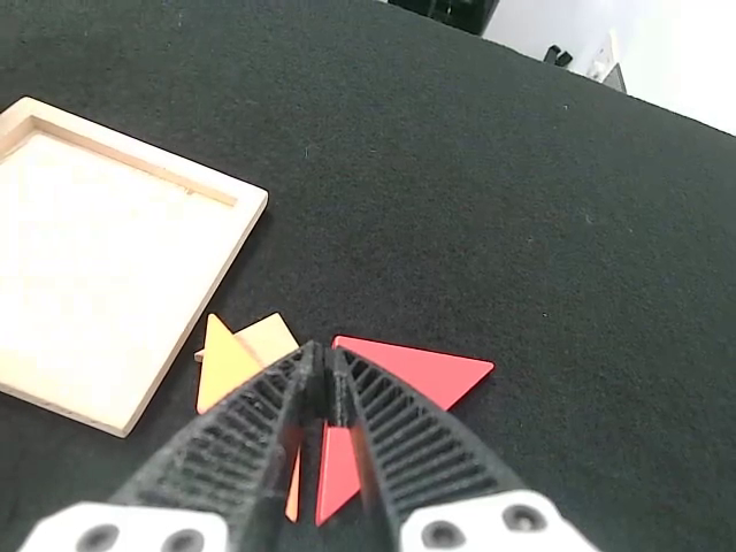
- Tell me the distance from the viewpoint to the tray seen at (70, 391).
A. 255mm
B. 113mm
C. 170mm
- C.
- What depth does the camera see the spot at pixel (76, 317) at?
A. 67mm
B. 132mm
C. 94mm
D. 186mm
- D.
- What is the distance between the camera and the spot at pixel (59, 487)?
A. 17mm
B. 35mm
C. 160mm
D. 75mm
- C.
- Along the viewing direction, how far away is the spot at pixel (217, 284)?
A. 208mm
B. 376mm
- A.
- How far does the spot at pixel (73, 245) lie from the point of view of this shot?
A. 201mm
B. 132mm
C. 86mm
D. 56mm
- A.
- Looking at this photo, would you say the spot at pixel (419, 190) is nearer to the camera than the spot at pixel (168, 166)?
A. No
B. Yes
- A.
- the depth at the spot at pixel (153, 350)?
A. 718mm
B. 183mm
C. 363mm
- B.
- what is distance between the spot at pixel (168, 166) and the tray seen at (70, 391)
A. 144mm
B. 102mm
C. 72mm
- B.
